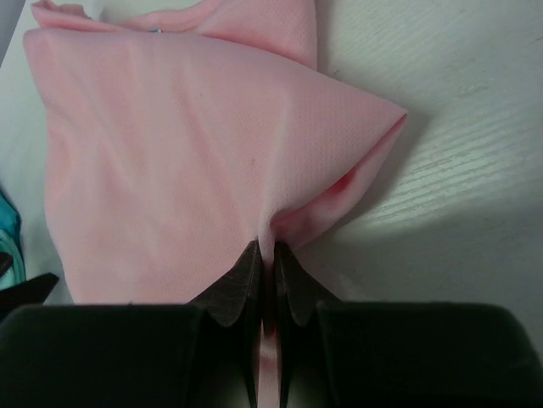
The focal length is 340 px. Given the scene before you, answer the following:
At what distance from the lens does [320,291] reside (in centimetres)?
8.7

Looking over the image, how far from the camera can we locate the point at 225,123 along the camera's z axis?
0.504ft

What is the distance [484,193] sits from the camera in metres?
0.110

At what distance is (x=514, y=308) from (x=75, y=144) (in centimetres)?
26.6

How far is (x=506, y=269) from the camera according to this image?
108mm

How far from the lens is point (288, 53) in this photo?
0.469 feet

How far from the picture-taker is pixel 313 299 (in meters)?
0.081

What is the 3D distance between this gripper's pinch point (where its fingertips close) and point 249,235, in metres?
0.011

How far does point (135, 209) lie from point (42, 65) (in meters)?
0.126

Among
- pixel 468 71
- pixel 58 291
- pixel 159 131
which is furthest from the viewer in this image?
pixel 58 291

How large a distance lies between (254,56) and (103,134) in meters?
0.125

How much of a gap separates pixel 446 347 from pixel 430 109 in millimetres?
107

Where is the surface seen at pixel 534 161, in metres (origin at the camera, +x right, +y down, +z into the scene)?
(0.081, -0.012, 0.101)

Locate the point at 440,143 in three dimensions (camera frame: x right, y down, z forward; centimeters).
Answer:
(6.0, -2.1, 11.7)

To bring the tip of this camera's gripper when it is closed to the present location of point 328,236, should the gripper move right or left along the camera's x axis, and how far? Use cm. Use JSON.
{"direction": "right", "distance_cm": 2.9}

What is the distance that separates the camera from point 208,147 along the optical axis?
0.164 meters

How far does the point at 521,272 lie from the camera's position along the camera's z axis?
105mm

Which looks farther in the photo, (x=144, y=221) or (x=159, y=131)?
(x=144, y=221)

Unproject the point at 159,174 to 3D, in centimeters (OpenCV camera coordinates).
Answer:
(-6.3, -1.6, 18.9)

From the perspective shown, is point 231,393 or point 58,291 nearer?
point 231,393

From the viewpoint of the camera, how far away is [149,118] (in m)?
0.186

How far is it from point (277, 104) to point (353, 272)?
77 mm

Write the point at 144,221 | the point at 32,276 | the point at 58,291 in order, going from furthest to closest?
1. the point at 32,276
2. the point at 58,291
3. the point at 144,221

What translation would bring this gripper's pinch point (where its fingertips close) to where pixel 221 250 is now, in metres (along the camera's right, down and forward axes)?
(-0.022, 0.005, 0.021)

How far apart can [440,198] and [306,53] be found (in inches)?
3.07

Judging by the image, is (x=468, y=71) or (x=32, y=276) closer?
(x=468, y=71)

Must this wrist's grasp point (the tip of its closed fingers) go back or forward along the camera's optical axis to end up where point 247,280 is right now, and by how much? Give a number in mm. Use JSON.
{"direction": "back", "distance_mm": 53}
